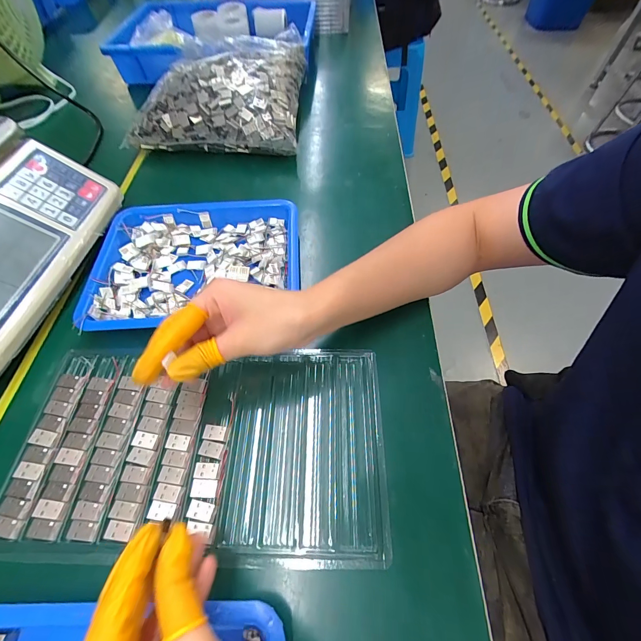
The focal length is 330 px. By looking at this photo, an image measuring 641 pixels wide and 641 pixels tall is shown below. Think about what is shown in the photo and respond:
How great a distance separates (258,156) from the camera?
0.486 m

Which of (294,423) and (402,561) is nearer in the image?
(402,561)

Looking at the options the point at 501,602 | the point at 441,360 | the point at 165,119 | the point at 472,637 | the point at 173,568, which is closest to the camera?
the point at 173,568

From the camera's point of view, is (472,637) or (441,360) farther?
(441,360)

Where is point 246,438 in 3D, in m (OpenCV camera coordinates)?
(-0.061, 0.098, 0.274)

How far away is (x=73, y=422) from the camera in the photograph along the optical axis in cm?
27.6

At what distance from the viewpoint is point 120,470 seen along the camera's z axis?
25.7 centimetres

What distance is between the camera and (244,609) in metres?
0.198

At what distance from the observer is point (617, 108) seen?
1.749 meters

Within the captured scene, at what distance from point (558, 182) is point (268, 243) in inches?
10.88

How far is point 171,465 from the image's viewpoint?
0.257 m

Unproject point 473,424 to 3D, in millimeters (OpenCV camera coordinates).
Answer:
(204, 139, 438)

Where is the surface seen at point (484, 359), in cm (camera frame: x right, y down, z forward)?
(59.0, 14.0, 118.6)

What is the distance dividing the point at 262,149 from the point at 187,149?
0.374 feet

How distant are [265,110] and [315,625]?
542mm

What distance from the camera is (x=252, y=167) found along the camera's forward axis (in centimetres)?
50.2

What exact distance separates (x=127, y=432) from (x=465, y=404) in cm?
40.5

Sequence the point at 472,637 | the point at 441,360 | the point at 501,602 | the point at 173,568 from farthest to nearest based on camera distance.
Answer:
the point at 441,360, the point at 501,602, the point at 472,637, the point at 173,568

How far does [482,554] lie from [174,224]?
52.5 cm

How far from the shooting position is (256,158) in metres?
0.489

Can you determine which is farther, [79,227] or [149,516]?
[79,227]

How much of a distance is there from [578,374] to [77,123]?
0.782m

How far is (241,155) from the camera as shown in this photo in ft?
1.606
